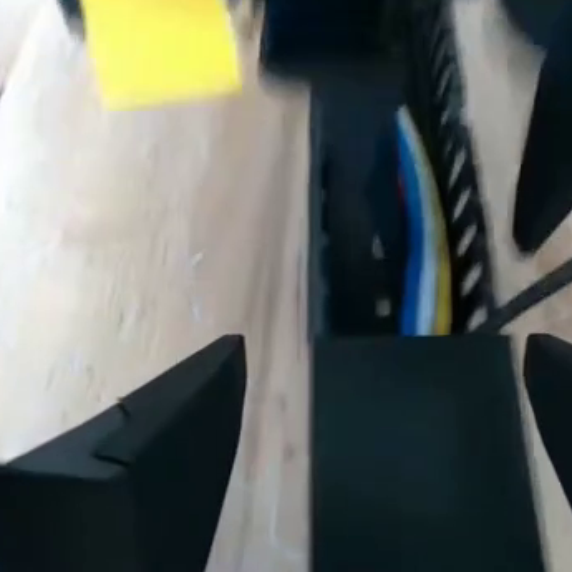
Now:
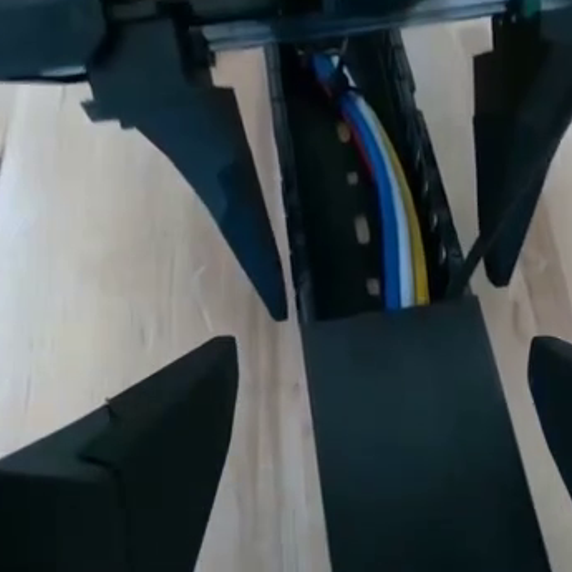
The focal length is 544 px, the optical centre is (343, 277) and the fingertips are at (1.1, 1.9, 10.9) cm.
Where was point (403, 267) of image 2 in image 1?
[425, 295]
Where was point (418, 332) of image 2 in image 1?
[436, 358]
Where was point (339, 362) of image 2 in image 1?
[347, 377]
